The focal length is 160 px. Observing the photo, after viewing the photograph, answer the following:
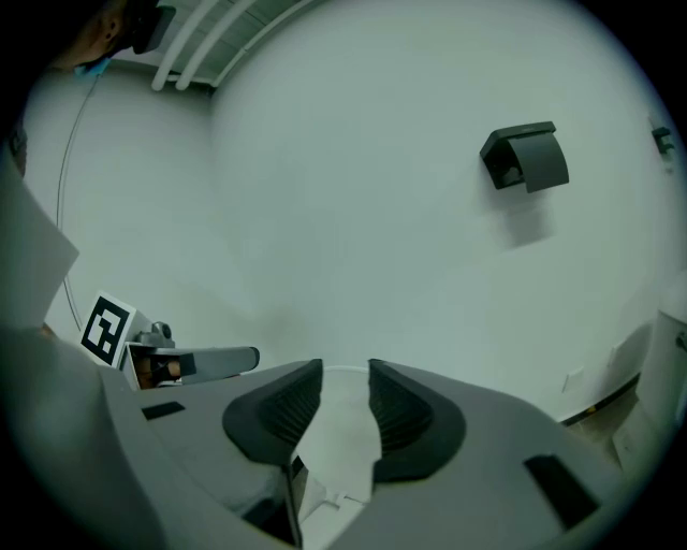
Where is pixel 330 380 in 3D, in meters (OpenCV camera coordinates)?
(-0.058, 0.439, 0.612)

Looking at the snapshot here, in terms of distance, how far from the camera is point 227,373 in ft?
0.381

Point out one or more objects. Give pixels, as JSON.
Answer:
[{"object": "black holder", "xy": [525, 159]}, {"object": "lid", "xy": [339, 436]}]

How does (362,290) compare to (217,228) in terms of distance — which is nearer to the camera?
(362,290)

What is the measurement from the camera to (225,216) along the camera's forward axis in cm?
69.6

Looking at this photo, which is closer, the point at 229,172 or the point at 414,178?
the point at 414,178

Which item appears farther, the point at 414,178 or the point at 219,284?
the point at 219,284

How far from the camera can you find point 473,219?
301 millimetres

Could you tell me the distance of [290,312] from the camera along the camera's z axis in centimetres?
61.4

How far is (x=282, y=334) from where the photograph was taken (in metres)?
0.672

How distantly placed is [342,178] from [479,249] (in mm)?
393

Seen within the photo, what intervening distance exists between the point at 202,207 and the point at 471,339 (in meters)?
1.240

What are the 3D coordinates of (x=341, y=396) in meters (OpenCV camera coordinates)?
(-0.009, 0.521, 0.607)

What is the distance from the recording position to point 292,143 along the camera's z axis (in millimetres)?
451

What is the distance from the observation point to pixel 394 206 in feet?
1.228

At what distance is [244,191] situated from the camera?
1.969 ft

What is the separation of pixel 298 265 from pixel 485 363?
2.160ft

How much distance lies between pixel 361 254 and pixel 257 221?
459 mm
